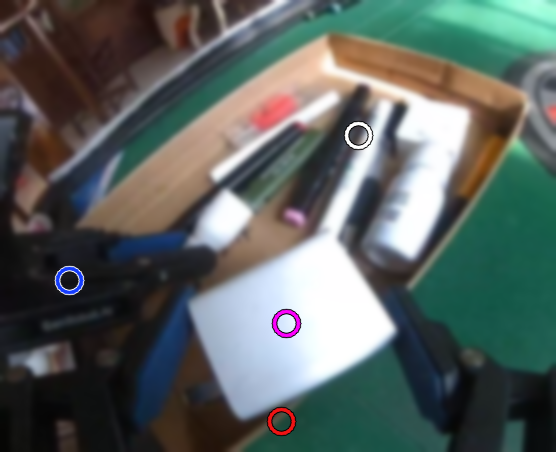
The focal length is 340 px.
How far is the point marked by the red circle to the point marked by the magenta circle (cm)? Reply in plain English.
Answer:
The 3D distance between the point marked by the red circle and the point marked by the magenta circle comes to 9.7 cm.
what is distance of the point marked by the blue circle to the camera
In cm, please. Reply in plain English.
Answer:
Along the camera's viewing axis, the point marked by the blue circle is 13.7 cm out.
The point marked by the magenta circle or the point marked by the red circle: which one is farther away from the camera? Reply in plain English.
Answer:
Comparing the point marked by the magenta circle with the point marked by the red circle, the object at greater depth is the point marked by the red circle.
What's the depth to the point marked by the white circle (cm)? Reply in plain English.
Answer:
The distance between the camera and the point marked by the white circle comes out to 23.9 cm.
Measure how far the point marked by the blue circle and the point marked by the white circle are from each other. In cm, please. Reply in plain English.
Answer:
The point marked by the blue circle and the point marked by the white circle are 21.0 cm apart.
